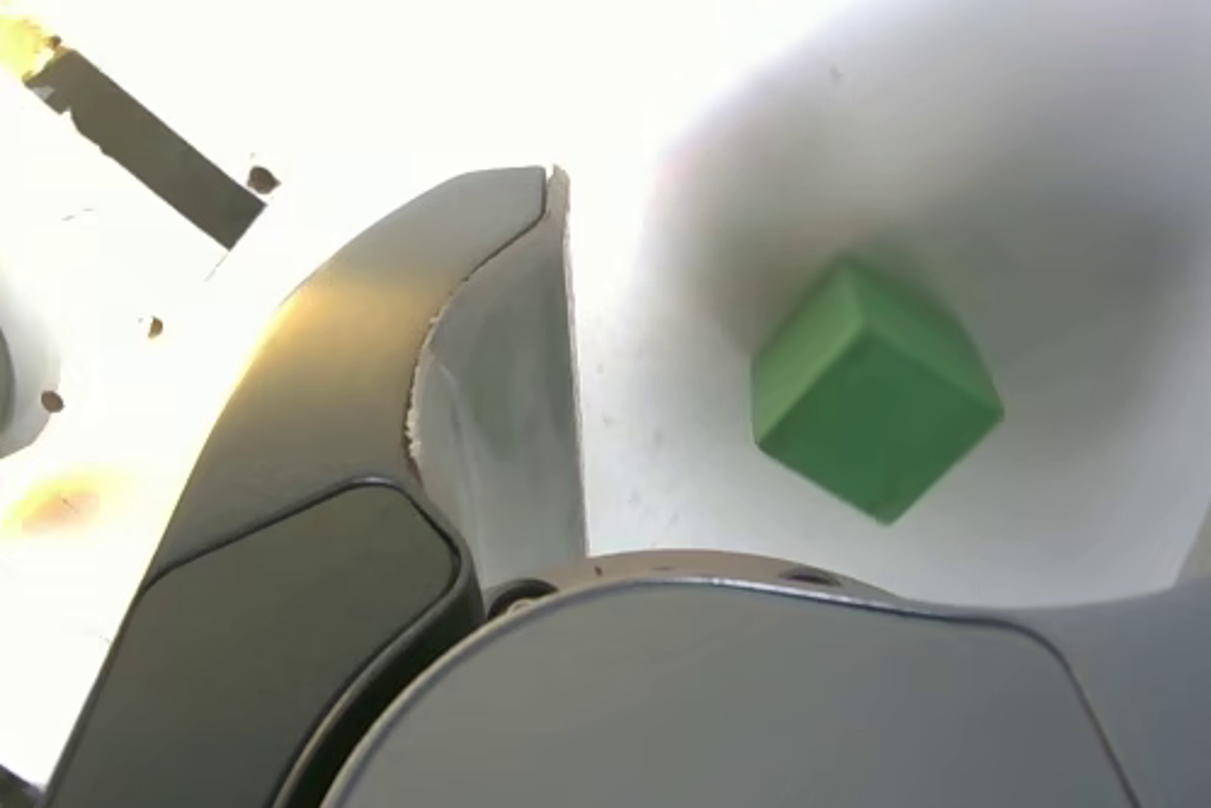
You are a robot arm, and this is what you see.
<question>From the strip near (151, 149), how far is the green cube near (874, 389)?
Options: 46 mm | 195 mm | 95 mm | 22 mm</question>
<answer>195 mm</answer>
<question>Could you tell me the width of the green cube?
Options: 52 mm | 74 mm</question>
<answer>52 mm</answer>
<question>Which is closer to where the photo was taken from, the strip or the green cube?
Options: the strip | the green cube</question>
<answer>the green cube</answer>
